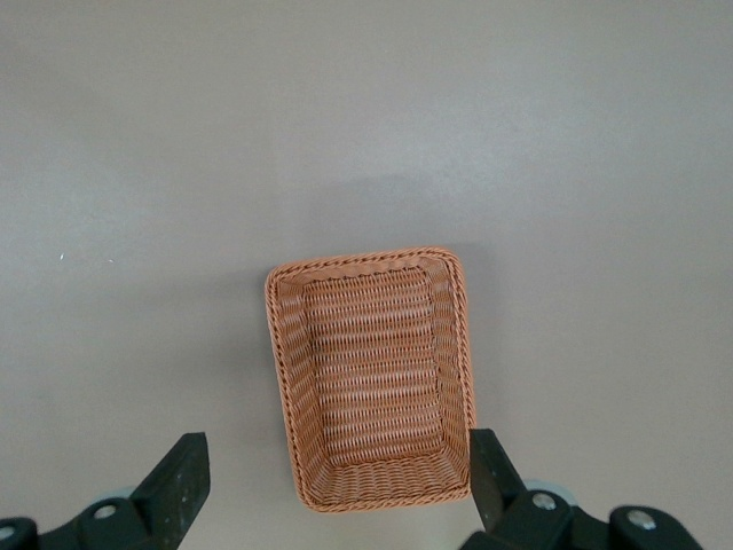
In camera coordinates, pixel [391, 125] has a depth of 570 mm.
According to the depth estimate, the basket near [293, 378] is 574 mm from the camera.
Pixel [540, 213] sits 581 mm from the camera.
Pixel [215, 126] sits 577 mm from the camera.
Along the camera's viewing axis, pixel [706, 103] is 552 mm out.
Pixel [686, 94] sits 551 mm from the camera.
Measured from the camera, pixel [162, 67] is 568 mm away.
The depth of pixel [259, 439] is 638 mm.
